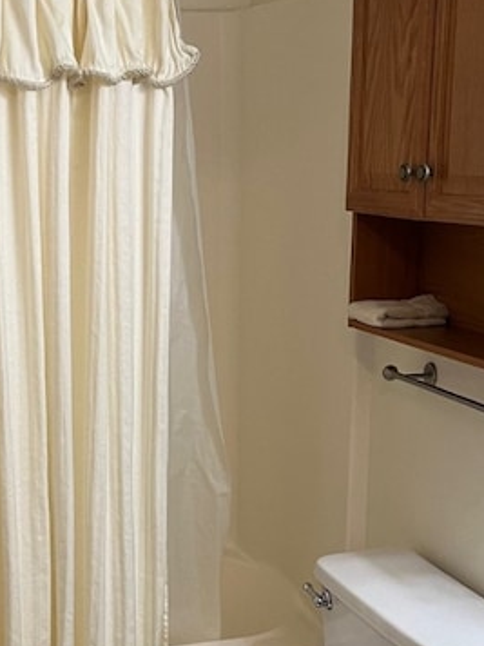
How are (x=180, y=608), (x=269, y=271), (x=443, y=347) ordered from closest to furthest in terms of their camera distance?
(x=443, y=347)
(x=180, y=608)
(x=269, y=271)

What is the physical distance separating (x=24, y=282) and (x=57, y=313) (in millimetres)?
86

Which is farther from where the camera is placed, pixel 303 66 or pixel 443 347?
pixel 303 66

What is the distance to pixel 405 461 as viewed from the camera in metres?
2.43

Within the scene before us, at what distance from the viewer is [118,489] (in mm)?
2319

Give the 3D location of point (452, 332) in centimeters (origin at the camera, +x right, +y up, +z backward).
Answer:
(38, -2, -215)

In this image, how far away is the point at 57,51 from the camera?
2.13 meters

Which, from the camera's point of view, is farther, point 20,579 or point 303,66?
point 303,66

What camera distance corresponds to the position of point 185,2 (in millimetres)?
3104

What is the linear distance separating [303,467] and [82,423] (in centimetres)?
77

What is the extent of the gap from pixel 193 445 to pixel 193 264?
0.38m

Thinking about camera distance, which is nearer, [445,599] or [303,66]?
[445,599]

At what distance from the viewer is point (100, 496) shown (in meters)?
2.30

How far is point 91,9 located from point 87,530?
996mm

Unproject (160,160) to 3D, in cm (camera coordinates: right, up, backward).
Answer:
(-16, 31, -226)

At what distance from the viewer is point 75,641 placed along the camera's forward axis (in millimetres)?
2352

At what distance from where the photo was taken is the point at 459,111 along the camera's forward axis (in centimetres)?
186

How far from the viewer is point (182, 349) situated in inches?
95.4

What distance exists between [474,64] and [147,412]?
93 centimetres

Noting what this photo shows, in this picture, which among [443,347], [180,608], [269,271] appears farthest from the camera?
[269,271]

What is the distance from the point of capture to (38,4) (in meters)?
2.13

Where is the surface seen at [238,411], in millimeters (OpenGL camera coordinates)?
(-11, -252, -3319)

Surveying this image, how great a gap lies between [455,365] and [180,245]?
59 centimetres
